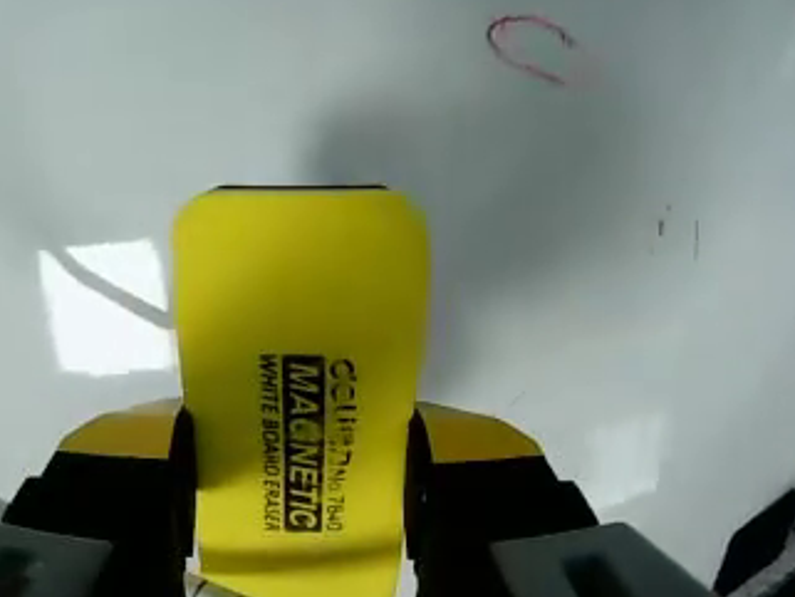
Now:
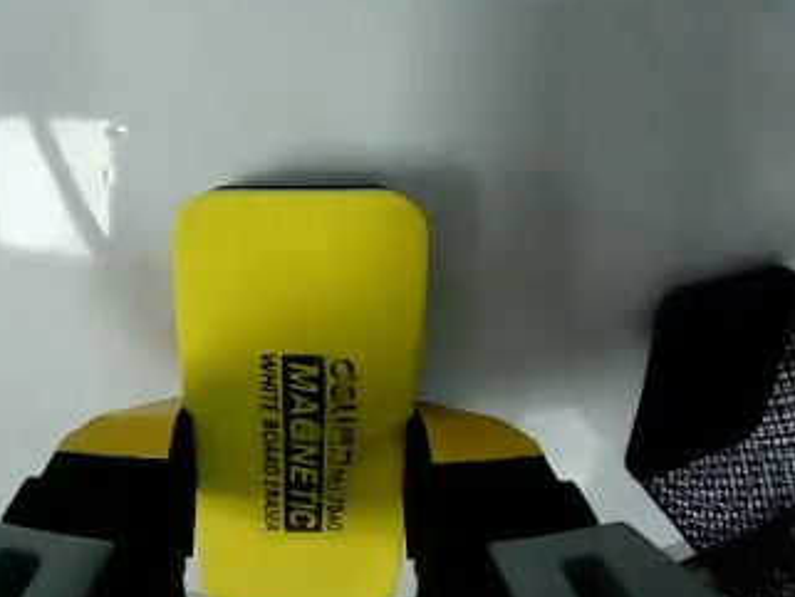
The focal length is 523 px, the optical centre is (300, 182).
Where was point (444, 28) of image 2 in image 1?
[667, 495]
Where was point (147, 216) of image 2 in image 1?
out of view
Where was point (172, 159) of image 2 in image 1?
hidden
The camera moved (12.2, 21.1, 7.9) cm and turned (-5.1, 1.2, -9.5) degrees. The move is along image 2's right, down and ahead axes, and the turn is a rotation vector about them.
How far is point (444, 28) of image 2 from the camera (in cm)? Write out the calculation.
Same point in image 1: (667, 495)
Lens distortion: too large to triangulate
Estimated depth ≈ 12.2 cm
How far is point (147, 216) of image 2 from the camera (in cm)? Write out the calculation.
Same point in image 1: out of view, so can't triangulate
Estimated depth ≈ 12.8 cm
